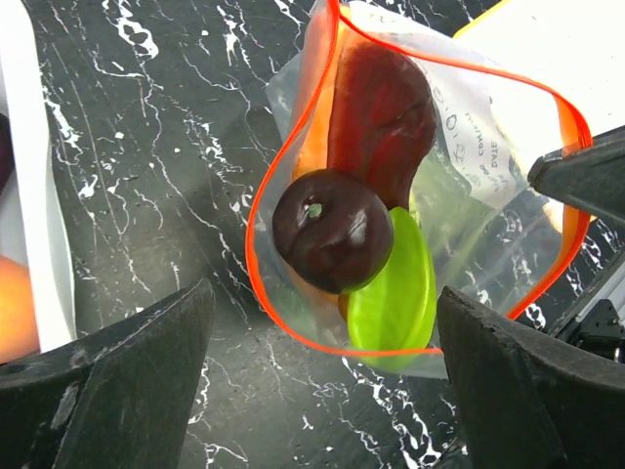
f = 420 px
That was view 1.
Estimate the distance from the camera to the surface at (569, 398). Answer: Approx. 5.9 centimetres.
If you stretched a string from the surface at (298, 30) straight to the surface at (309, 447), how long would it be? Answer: Approx. 42.9 centimetres.
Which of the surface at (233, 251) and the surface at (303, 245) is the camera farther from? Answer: The surface at (233, 251).
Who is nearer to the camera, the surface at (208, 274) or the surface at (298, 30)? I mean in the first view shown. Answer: The surface at (208, 274).
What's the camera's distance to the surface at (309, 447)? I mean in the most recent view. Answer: Approx. 39.5 centimetres.
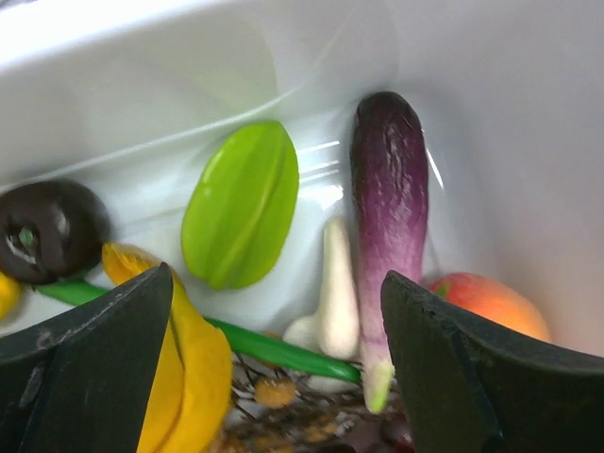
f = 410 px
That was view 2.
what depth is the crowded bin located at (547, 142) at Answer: Approx. 18.0 centimetres.
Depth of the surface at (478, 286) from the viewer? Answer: Approx. 21.2 centimetres.
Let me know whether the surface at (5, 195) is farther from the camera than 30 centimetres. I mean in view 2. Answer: No.
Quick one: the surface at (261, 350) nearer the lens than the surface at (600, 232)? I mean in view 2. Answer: No.
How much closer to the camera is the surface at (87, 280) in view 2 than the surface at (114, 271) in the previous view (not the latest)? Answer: 10.1 centimetres.
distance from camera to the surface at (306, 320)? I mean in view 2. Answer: Approx. 24.0 centimetres.
